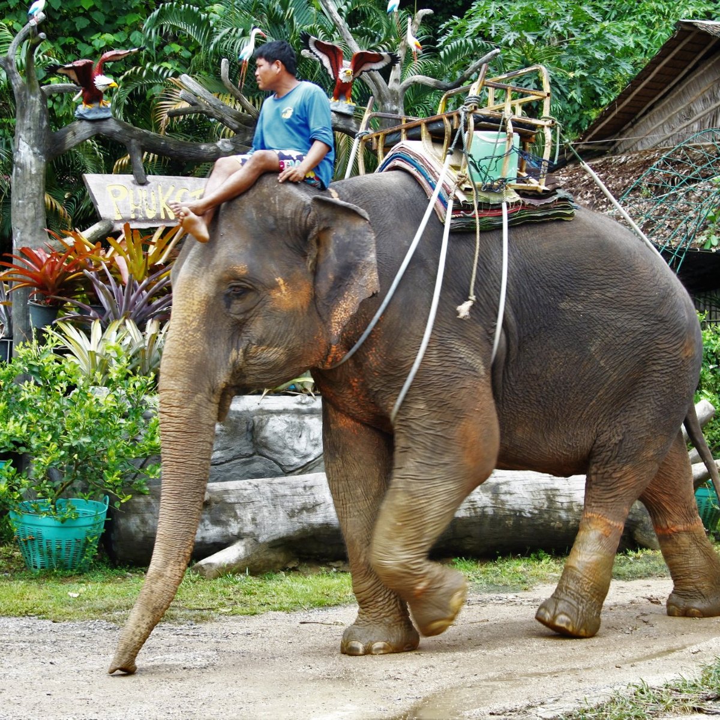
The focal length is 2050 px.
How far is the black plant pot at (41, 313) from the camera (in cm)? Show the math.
Edges: (28, 311), (58, 311)
True span ≈ 24.1 cm
Span in the image = 58 - 28 = 30 px
Depth = focal length · true span / span in the image = 2050 · 24.1 / 30 = 1646.8 cm
